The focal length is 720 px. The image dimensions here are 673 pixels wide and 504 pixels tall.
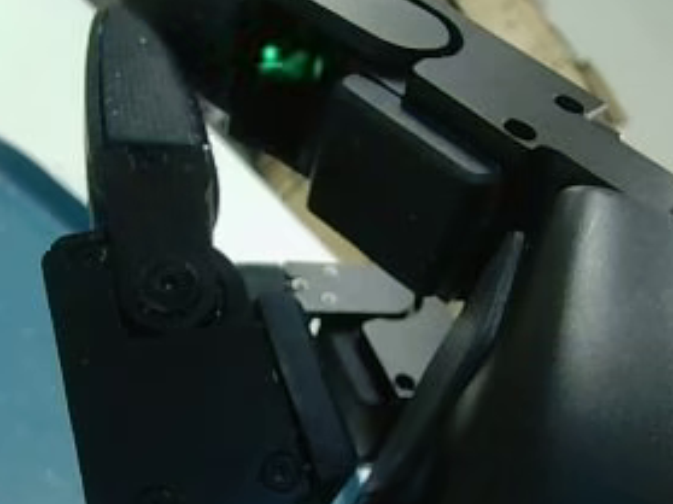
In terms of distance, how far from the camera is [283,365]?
0.277 ft

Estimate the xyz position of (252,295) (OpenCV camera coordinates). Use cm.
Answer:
(-1.0, 0.5, 8.6)

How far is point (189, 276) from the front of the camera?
0.084m

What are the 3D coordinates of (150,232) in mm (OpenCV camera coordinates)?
(-21, -2, 84)

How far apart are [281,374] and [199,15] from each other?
0.174 ft

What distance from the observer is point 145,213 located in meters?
0.084

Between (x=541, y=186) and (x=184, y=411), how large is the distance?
0.052 meters

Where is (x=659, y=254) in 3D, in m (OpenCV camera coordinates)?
(0.032, 0.000, 0.073)

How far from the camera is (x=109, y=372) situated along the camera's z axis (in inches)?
3.17

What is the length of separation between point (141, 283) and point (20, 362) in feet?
0.599

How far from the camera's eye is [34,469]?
0.703 ft

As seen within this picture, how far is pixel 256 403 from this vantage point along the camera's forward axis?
81 millimetres

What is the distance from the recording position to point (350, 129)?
0.320 feet

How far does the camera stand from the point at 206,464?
78 millimetres

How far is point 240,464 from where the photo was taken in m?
0.078

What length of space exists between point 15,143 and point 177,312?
0.294m

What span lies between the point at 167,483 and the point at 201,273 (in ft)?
0.079
